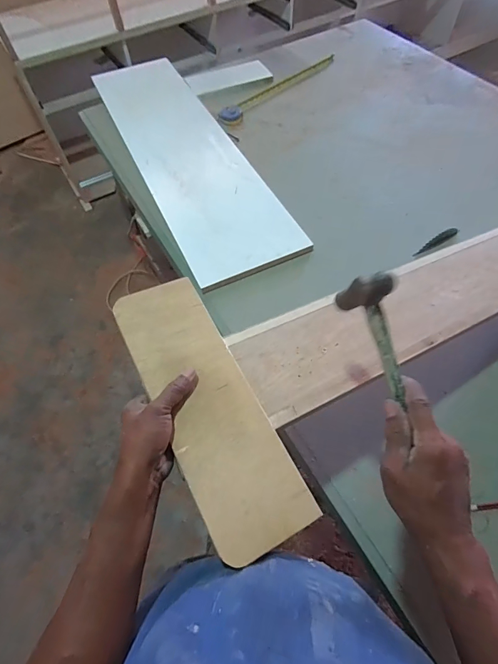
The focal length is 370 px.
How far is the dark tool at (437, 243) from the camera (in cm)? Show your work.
Opposite edges: (412, 256), (457, 229)
Actual span parallel to the image plane: about 12.4 cm
Span in the image = sqrt((457 - 412)^2 + (256 - 229)^2) = 52 px
Distance = focal length * actual span / span in the image = 370 * 12.4 / 52 = 88.2 cm
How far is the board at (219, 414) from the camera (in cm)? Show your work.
Opposite edges: (135, 293), (276, 548)
Actual span parallel to the image plane: about 36.0 cm
Span in the image = sqrt((276 - 135)^2 + (548 - 293)^2) = 291 px
Distance = focal length * actual span / span in the image = 370 * 36.0 / 291 = 45.8 cm
